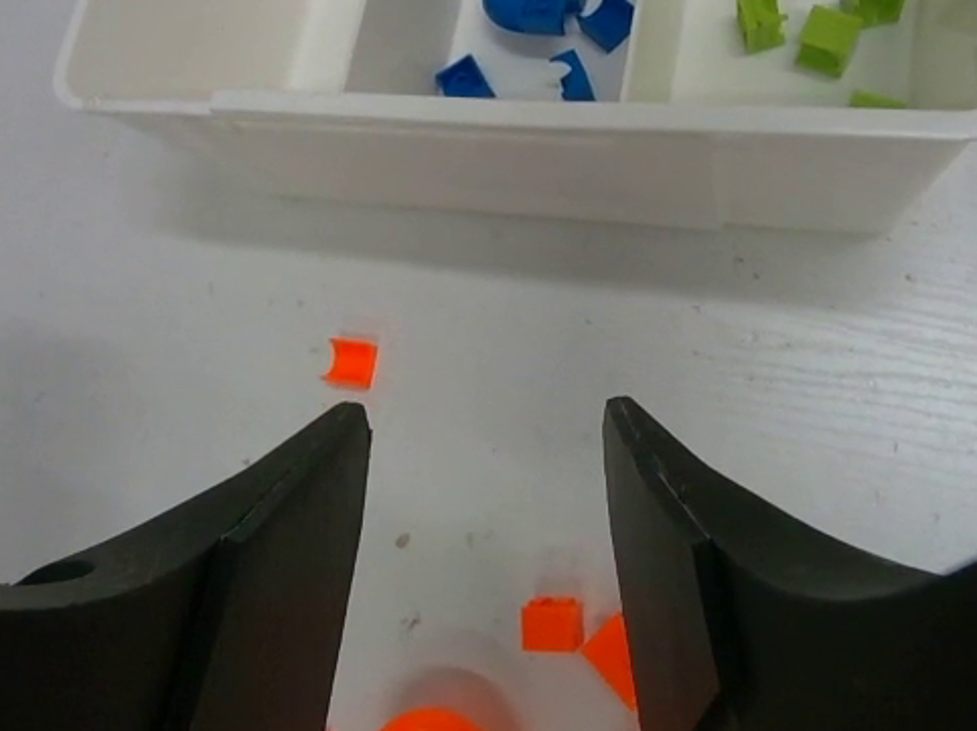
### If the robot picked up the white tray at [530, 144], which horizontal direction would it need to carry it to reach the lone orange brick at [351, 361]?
left

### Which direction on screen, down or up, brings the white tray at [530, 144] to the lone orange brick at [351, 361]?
down

